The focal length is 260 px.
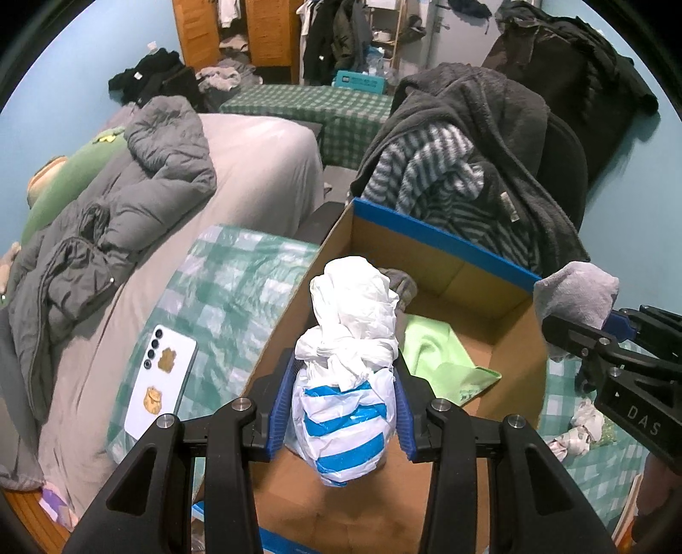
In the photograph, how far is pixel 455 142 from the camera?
1.058ft

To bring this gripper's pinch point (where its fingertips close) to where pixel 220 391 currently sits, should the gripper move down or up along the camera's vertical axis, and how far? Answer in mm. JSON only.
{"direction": "down", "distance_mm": 84}

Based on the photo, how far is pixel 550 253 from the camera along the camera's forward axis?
384 mm

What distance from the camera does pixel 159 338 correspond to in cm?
27.5

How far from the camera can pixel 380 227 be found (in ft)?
0.847

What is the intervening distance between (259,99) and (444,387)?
1770 mm

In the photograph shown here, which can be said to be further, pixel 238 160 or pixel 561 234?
pixel 238 160

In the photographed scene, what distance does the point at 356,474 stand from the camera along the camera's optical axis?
7.4 centimetres

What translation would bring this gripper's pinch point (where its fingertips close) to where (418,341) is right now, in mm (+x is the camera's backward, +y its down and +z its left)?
(-147, 26, -87)

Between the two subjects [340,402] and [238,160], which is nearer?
[340,402]

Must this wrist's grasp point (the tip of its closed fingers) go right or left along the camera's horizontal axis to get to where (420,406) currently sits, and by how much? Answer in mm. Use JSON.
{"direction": "right", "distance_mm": 26}

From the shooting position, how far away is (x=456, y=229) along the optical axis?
0.490 m

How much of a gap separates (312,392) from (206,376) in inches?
9.54

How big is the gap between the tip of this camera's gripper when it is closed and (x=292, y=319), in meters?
0.089

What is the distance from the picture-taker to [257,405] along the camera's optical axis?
0.249 feet

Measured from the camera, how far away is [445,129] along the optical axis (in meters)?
0.325

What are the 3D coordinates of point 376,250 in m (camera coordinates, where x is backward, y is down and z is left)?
(-0.293, -0.041, -0.041)

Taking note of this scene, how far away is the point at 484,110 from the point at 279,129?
0.867 meters

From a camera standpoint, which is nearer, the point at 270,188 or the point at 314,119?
the point at 270,188

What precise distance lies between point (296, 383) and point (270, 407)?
0.070 ft

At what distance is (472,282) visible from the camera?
26.3cm

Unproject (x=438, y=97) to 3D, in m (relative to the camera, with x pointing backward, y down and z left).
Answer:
(-0.327, -0.316, -0.165)

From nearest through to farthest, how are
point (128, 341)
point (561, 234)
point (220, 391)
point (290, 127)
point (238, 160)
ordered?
1. point (220, 391)
2. point (561, 234)
3. point (128, 341)
4. point (238, 160)
5. point (290, 127)

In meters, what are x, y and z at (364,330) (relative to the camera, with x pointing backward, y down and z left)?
(-0.097, 0.016, -0.009)

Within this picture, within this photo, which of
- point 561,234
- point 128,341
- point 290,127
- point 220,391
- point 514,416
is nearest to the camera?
point 514,416

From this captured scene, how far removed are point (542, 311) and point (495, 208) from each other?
1.141 ft

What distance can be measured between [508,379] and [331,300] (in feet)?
0.768
